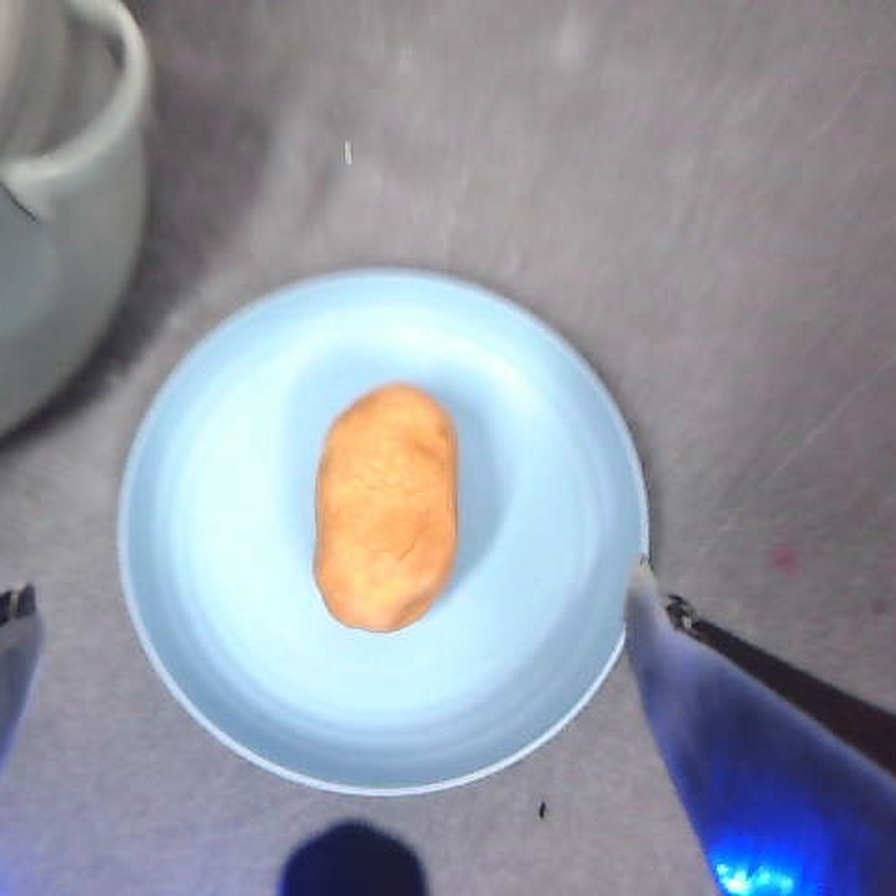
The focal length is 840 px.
What size is the potato along its longest edge? Tell me briefly. -> About 8.9 cm, I think.
I need the actual distance from the steamer near [10, 280] to the plate near [213, 559], not the on-screen one. Answer in a sentence. -> It comes to 13.0 cm.
How wide should I open the fingers to get around the potato? Tell me briefly. -> 4.9 cm
checking depth order, the plate or the potato nearer the camera? Answer in a sentence. -> That would be the potato.
